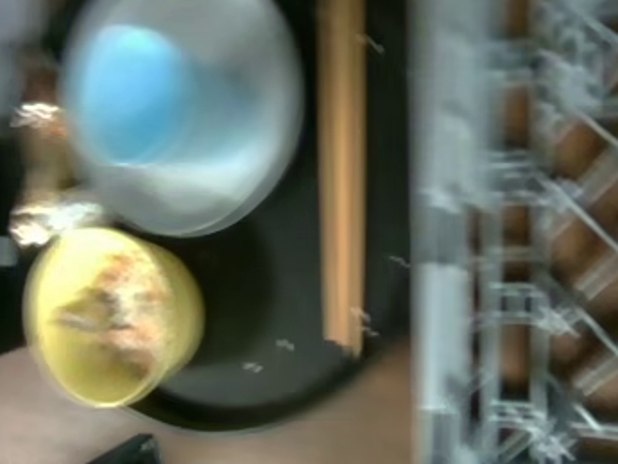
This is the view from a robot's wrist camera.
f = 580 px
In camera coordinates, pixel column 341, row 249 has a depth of 15.0 in.
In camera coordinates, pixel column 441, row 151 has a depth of 9.8 in.
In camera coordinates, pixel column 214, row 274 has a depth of 17.0 in.
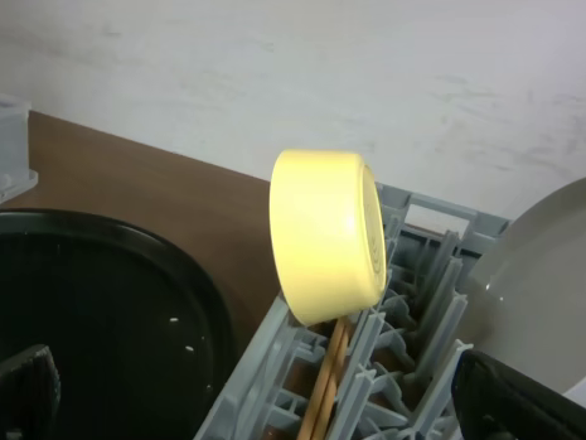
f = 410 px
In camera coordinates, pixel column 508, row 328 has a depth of 12.5 in.
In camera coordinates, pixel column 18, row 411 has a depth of 2.9 in.
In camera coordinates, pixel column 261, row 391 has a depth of 8.6 in.
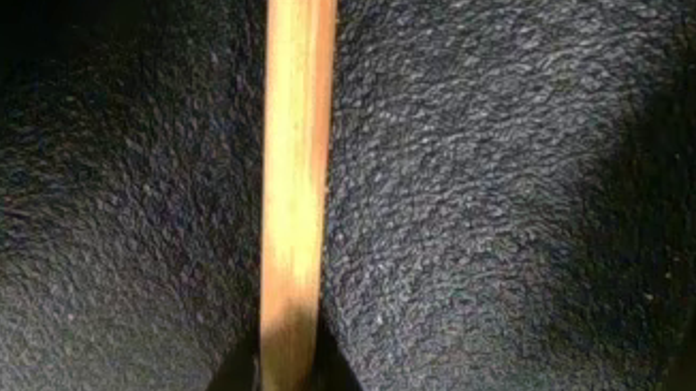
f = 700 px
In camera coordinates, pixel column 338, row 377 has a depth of 3.4 in.
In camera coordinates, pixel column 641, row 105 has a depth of 3.4 in.
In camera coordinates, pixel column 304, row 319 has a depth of 3.5 in.
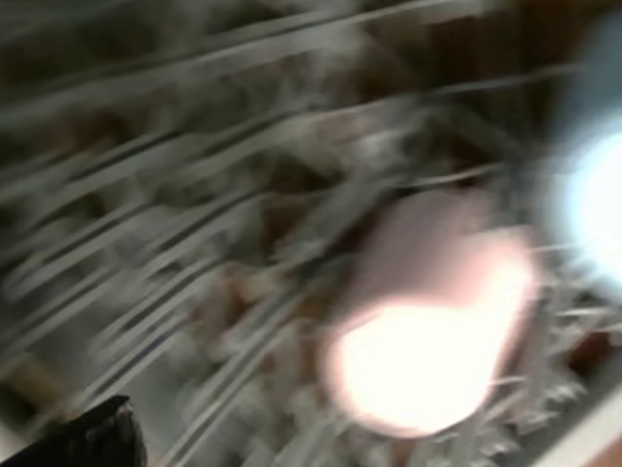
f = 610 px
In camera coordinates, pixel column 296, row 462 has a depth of 15.5 in.
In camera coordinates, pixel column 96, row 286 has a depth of 15.7 in.
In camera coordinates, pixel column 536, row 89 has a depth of 9.3 in.
